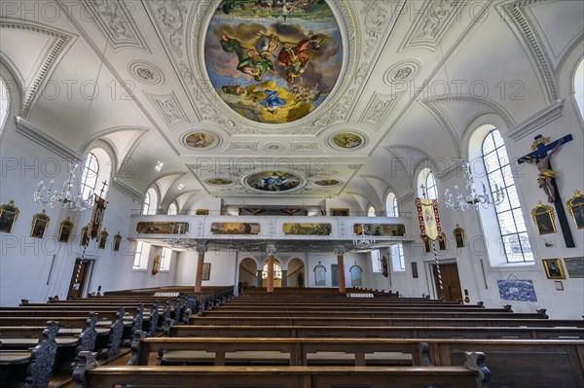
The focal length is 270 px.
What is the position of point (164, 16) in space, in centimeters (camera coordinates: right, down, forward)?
(-280, -393, 591)

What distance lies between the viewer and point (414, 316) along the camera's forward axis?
4.76 meters

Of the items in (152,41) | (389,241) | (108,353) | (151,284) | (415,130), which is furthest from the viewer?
(151,284)

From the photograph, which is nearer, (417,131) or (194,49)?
(194,49)

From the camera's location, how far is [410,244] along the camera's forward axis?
1331 cm

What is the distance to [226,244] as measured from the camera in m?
16.4

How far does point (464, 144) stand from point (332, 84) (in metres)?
5.03

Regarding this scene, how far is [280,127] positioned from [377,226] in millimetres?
7094

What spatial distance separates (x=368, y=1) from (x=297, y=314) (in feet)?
21.4

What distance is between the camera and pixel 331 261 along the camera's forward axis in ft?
70.3

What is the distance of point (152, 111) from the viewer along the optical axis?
9188 millimetres

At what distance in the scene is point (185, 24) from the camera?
6156 mm

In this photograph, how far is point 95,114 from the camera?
860cm

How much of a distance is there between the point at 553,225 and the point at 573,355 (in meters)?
5.22

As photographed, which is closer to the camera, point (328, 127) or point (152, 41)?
point (152, 41)

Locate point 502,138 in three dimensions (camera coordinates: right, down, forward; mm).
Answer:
(6223, -1638, 7902)

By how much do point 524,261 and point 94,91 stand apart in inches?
517

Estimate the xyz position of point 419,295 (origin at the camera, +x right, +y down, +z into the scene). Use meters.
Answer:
(5.86, 4.63, 12.25)

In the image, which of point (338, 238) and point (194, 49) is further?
point (338, 238)

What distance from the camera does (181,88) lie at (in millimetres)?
8117

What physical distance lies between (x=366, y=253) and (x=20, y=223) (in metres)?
19.3

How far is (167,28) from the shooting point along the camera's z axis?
6.21 m

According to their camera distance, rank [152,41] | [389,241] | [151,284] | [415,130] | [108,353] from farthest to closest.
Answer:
1. [151,284]
2. [389,241]
3. [415,130]
4. [152,41]
5. [108,353]
